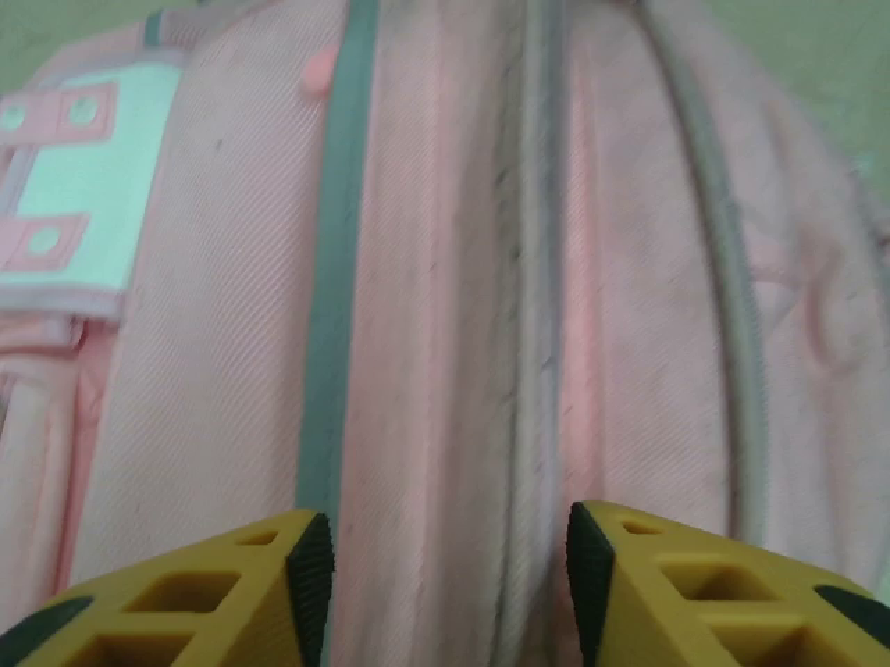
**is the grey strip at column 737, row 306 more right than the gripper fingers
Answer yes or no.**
yes

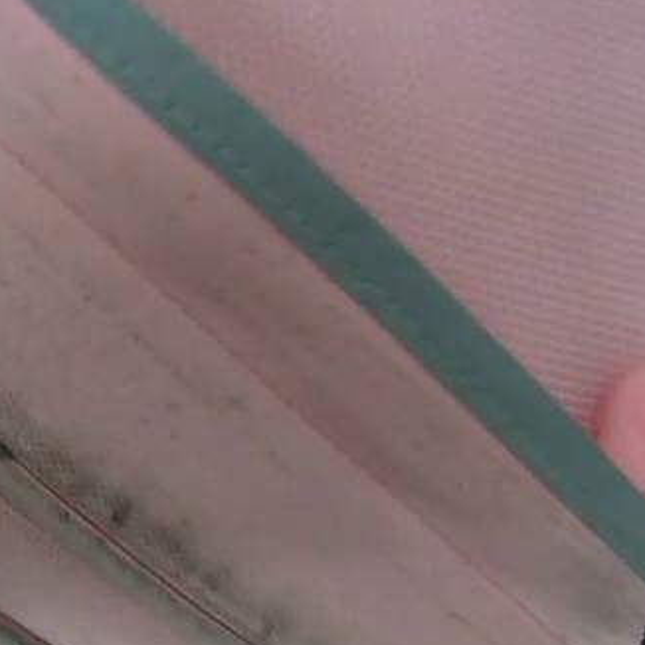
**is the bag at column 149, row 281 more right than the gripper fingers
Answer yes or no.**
no

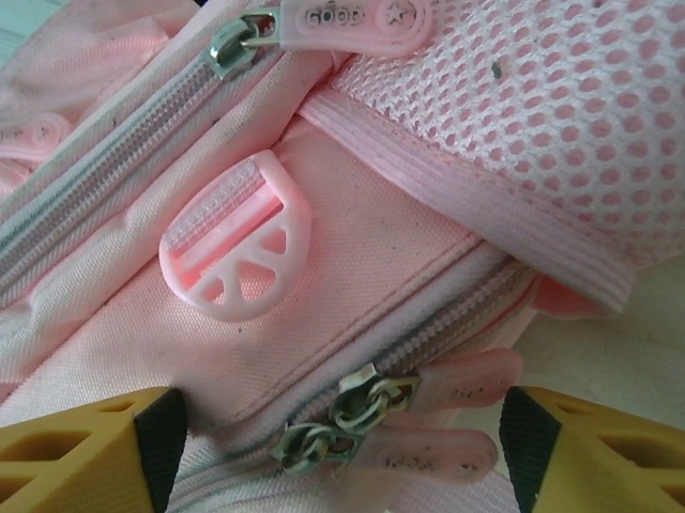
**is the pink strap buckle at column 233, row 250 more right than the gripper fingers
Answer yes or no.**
no

